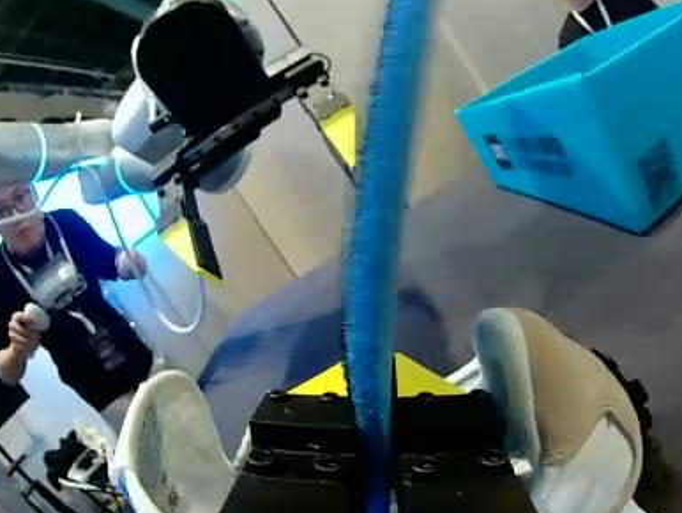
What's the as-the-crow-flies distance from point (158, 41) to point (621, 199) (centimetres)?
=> 35.3 cm
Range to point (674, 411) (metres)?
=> 0.115 m
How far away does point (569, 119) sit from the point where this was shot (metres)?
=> 0.246 m
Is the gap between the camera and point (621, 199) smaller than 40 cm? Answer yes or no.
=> yes
